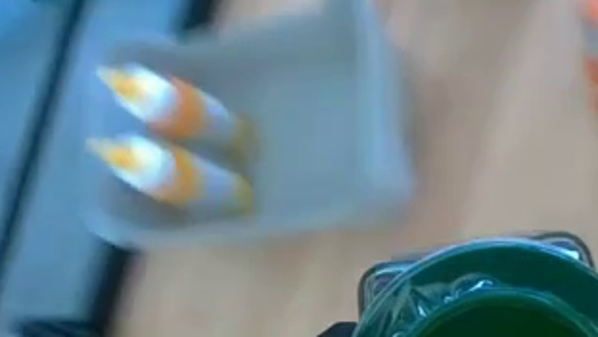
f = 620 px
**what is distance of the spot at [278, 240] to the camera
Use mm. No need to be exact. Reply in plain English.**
The camera is separated from the spot at [278, 240] by 444 mm.

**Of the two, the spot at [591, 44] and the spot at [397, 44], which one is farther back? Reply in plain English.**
Of the pair the spot at [591, 44] and the spot at [397, 44], the one farther out is the spot at [397, 44].

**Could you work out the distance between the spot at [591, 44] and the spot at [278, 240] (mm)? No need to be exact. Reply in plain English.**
The spot at [278, 240] lies at a distance from the spot at [591, 44] of about 251 mm.

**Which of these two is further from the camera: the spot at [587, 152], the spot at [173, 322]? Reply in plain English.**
Checking the spot at [587, 152] against the spot at [173, 322], the farther from the camera turns out to be the spot at [173, 322].

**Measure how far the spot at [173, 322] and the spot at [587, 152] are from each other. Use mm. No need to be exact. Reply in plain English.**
The spot at [173, 322] and the spot at [587, 152] are 316 mm apart.

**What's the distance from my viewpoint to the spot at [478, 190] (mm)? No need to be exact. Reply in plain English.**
The spot at [478, 190] appears at a camera distance of 378 mm.

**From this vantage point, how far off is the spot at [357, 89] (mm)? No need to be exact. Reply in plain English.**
Along the camera's viewing axis, the spot at [357, 89] is 434 mm out.

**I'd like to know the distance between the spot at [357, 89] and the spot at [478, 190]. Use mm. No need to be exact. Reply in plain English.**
The 3D distance between the spot at [357, 89] and the spot at [478, 190] comes to 112 mm.

